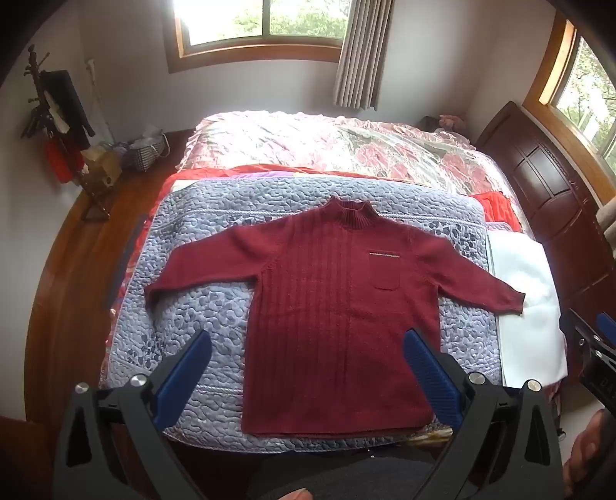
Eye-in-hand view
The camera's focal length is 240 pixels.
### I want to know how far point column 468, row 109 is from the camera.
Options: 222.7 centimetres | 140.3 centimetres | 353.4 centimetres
140.3 centimetres

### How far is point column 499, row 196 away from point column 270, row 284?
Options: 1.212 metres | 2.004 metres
1.212 metres

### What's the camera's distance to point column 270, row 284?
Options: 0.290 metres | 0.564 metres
0.564 metres

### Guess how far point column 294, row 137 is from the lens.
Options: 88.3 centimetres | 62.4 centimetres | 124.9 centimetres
124.9 centimetres

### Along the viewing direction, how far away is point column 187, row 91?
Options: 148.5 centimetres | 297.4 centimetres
148.5 centimetres

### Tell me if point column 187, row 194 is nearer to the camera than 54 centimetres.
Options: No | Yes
No

